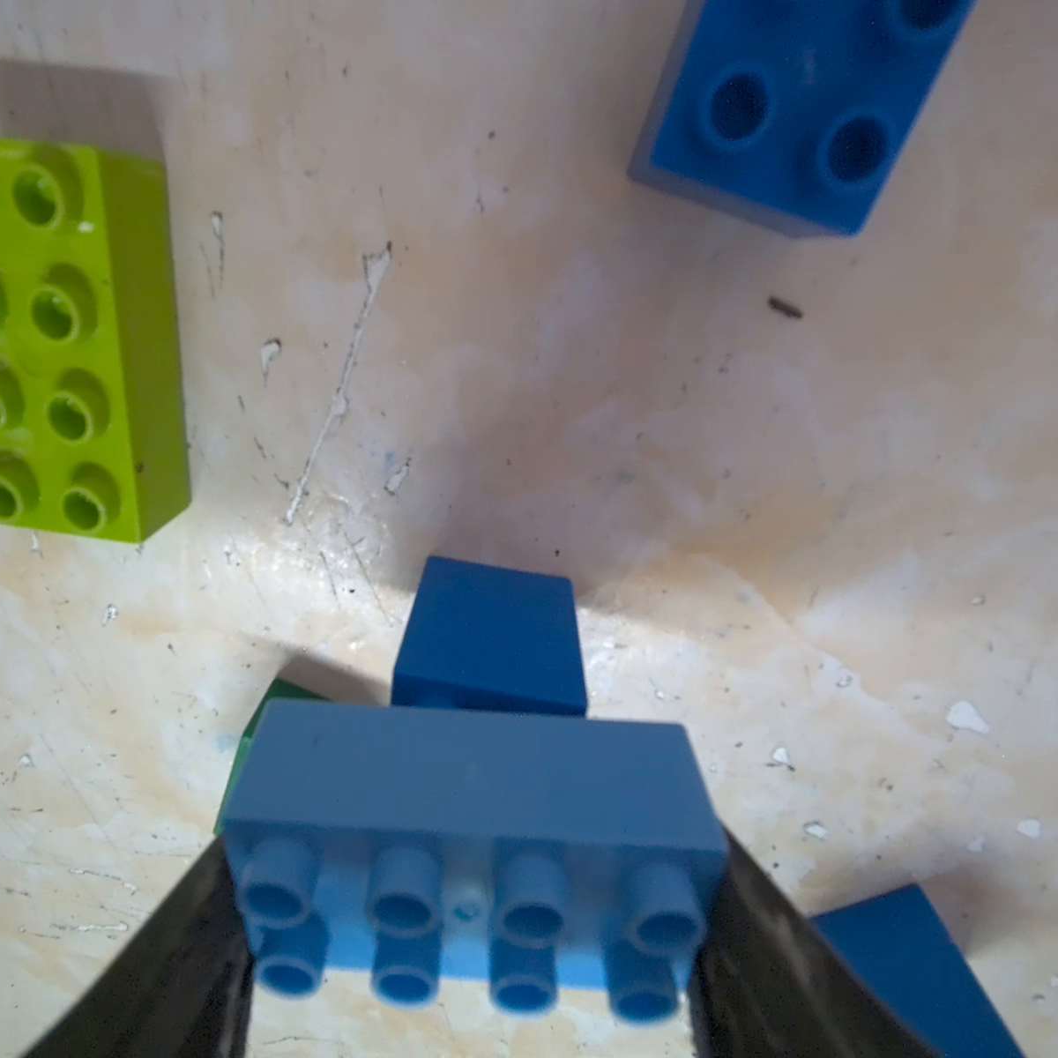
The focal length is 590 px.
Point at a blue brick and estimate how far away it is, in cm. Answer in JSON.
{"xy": [506, 850], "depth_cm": 7.4}
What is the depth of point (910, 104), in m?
0.08
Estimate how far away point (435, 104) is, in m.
0.10
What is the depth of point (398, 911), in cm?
7.5
